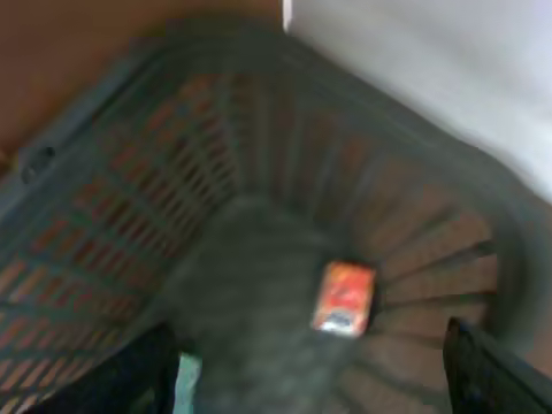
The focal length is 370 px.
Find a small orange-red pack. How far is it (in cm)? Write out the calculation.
Location: (345, 298)
Opposite edges: (337, 333), (353, 262)
Apparent size = sqrt((353 - 337)^2 + (333 - 262)^2) = 73 px
True size ≈ 8.3 cm
Depth = focal length * true size / apparent size = 370 * 8.3 / 73 = 42.1 cm
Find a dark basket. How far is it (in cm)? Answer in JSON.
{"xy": [117, 150], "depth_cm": 25.2}
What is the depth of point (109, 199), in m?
0.27
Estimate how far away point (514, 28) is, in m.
0.40
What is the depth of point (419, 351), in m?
0.29
